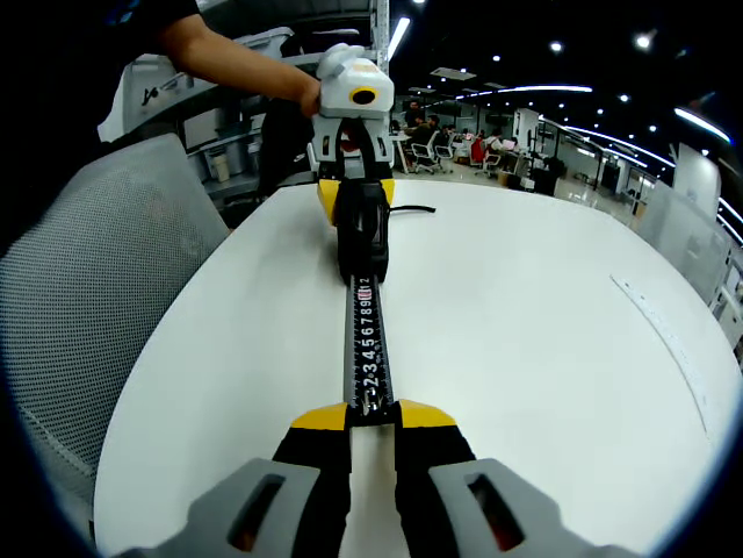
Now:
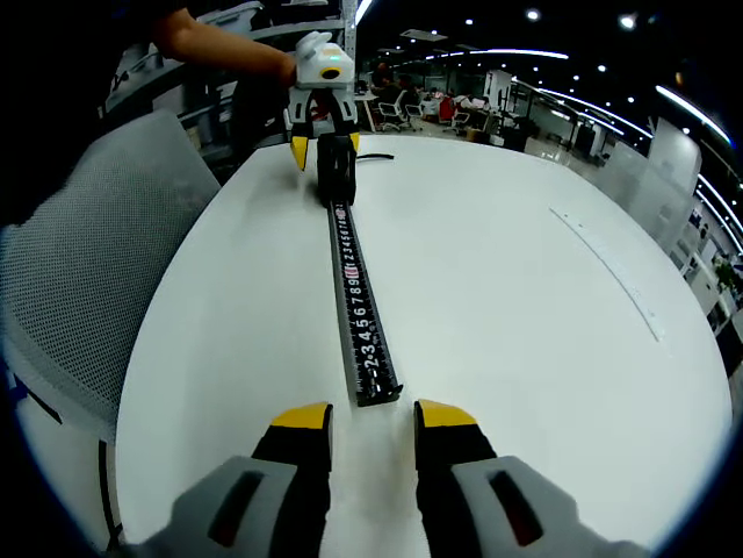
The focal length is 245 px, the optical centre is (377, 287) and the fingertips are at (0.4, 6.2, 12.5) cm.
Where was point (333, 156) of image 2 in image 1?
[355, 215]
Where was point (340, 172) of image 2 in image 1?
[366, 236]
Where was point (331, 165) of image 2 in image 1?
[353, 226]
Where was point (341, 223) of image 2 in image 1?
[364, 304]
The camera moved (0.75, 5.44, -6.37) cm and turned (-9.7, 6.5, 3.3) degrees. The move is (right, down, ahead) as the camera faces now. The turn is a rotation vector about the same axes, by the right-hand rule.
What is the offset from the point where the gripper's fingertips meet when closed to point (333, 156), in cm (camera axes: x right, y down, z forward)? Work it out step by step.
Match in image 1: (355, 215)
Lens distortion: too large to triangulate
Depth ≈ 25.1 cm
Right of the camera ≈ -5.0 cm
Down from the camera ≈ -15.1 cm
From the fingertips = (right, down, depth) − fingertips = (-5.0, -15.1, 25.1) − (0.4, 6.2, 12.5) = (-5.4, -21.3, 12.6) cm
If I closed now, would that point be between the fingertips? no
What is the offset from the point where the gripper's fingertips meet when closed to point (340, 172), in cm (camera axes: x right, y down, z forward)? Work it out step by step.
Match in image 1: (366, 236)
Lens distortion: too large to triangulate
Depth ≈ 25.9 cm
Right of the camera ≈ -4.2 cm
Down from the camera ≈ -13.2 cm
From the fingertips = (right, down, depth) − fingertips = (-4.2, -13.2, 25.9) − (0.4, 6.2, 12.5) = (-4.6, -19.4, 13.4) cm
If I closed now, would that point be between the fingertips? no
